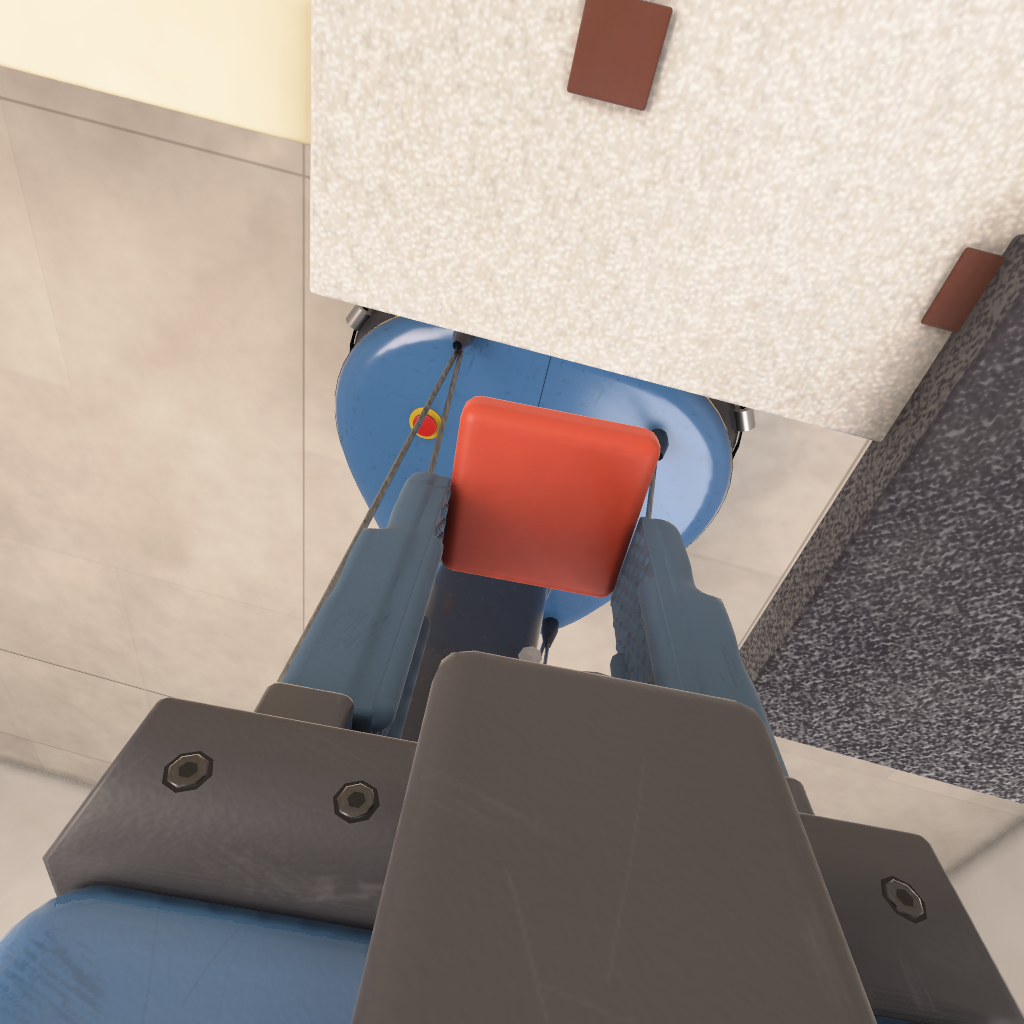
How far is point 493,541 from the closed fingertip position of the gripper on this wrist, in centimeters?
1.2

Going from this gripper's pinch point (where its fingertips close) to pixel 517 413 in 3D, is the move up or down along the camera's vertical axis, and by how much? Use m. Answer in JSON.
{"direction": "up", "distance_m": 0.030}

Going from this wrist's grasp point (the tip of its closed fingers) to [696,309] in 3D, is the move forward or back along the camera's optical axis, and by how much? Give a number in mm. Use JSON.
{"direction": "forward", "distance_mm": 66}

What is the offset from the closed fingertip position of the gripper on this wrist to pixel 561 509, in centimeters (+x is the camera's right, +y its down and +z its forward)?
(0.6, -0.8, -1.1)

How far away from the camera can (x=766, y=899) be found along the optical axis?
1.60 inches

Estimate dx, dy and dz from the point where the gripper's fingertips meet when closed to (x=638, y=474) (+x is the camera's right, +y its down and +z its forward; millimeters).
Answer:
(24, -16, -17)

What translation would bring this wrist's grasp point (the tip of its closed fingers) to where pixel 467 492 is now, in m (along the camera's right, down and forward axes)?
(-0.017, -0.012, -0.012)

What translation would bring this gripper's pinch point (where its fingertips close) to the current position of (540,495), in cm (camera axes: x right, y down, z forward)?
(0.1, -1.2, -1.3)

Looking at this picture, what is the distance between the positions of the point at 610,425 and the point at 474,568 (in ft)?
0.168

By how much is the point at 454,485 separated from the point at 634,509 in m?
0.044

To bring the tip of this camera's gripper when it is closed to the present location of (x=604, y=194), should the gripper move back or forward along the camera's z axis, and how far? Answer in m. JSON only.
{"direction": "forward", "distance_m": 0.050}

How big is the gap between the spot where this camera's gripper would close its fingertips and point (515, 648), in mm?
599

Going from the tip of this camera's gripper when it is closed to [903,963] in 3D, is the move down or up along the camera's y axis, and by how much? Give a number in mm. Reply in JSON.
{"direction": "down", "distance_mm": 38}

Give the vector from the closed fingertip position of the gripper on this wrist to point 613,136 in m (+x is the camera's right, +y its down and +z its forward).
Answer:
(0.028, -0.132, 0.040)

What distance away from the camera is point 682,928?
0.124 ft

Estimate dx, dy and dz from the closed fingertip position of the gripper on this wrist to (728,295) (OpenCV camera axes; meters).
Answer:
(0.073, -0.087, 0.061)

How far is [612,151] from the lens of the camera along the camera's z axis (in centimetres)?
20.1

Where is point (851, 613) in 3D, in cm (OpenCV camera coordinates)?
(14.9, 4.4, 26.2)

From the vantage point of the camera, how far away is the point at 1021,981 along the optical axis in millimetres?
1374

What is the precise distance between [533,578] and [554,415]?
0.044 m
